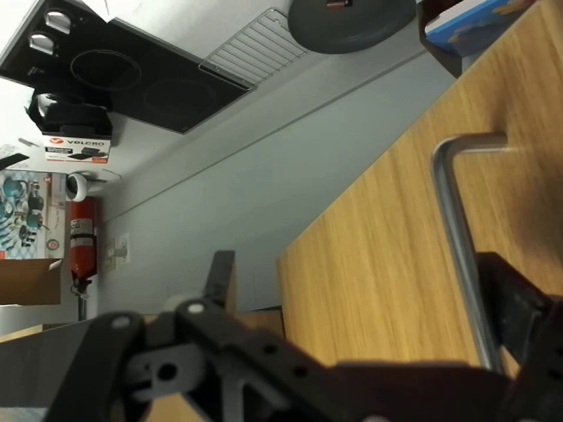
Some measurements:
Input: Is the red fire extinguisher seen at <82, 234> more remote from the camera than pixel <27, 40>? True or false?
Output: True
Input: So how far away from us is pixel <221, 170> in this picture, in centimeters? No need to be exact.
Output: Approx. 122 centimeters
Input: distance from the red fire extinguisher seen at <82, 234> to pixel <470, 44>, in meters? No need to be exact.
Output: Approx. 1.42 meters
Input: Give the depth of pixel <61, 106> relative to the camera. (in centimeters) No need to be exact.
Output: Approx. 100 centimeters
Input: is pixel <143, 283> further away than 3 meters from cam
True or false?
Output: False
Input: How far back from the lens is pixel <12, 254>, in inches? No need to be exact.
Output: Approx. 50 inches
